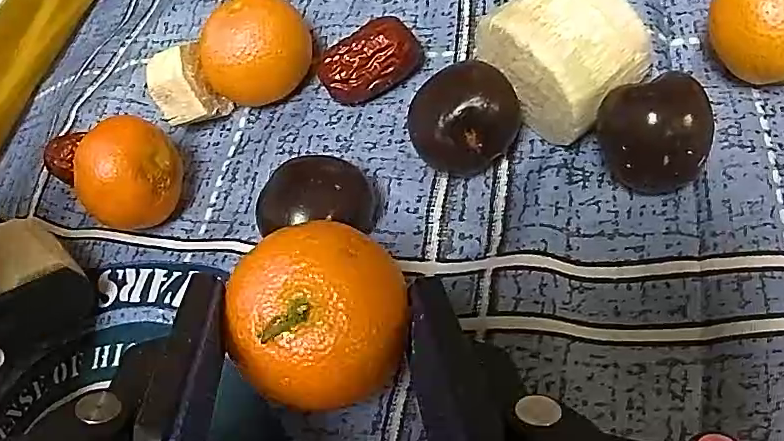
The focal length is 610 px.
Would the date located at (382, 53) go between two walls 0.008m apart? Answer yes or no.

no

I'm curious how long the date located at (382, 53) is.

0.029m

